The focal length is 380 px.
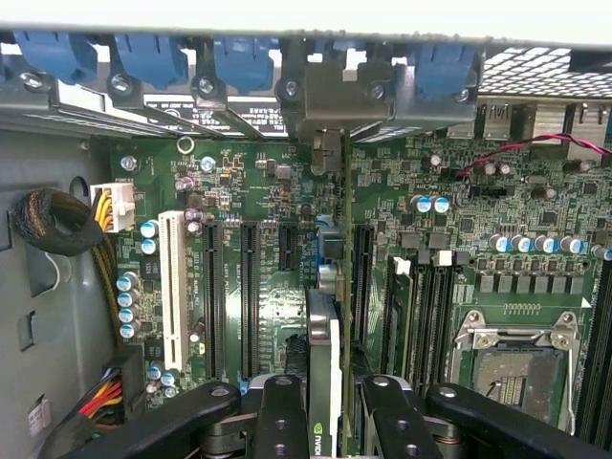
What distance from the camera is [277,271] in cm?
20.9

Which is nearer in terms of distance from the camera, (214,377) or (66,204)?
(66,204)

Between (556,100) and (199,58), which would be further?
(556,100)

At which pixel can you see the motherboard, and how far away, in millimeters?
[277, 191], 202 millimeters

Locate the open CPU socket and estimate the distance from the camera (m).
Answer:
(516,368), 0.221 m

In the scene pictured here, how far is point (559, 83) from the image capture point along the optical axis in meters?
0.138

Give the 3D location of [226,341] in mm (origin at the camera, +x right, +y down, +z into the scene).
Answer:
(-45, 62, 215)

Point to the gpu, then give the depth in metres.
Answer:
(323, 348), 0.125 metres

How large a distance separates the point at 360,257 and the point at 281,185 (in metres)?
0.058

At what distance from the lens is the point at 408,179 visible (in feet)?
0.663

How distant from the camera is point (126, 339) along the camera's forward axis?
0.212 meters

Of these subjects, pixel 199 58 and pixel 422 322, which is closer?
pixel 199 58

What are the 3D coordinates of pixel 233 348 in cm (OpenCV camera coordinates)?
(-4.1, 6.6, 21.6)

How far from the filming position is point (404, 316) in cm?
20.5

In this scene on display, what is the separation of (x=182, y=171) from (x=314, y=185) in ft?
0.229

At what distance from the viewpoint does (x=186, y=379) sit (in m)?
0.219

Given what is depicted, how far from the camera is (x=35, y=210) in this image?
0.140 metres

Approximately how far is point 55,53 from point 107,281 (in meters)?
0.153

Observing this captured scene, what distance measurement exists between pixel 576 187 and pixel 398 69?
17.2cm

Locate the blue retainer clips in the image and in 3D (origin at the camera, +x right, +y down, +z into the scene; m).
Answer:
(245, 56), at (-0.012, -0.036, 0.076)

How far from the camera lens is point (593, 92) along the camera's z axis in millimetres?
152
